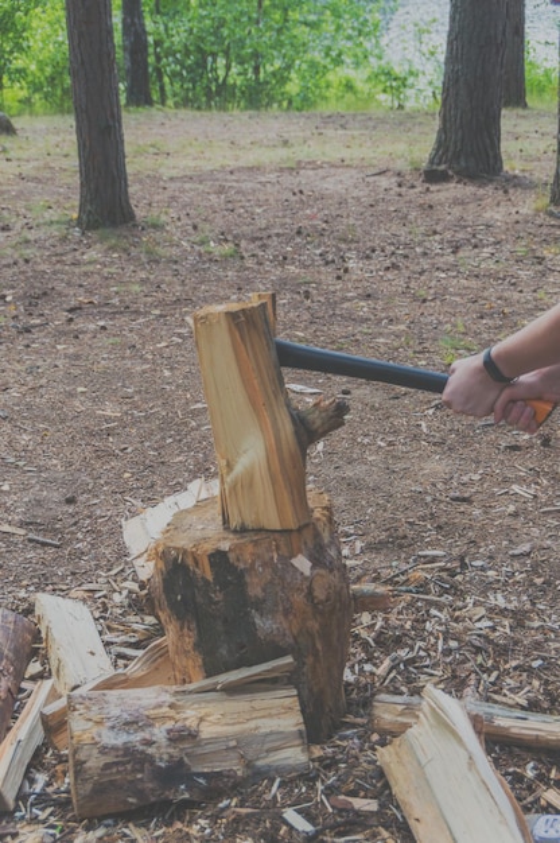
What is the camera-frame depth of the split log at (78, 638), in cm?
308.2
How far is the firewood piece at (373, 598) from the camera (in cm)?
288.9
